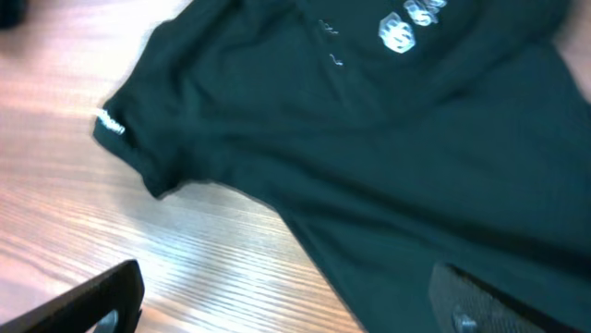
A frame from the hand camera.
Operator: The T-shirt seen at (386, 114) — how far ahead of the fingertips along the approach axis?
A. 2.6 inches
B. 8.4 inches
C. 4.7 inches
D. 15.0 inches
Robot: B
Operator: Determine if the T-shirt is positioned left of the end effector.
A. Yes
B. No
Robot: B
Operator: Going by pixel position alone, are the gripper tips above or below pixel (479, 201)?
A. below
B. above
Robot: A
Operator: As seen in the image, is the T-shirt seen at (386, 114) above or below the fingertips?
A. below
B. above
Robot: B
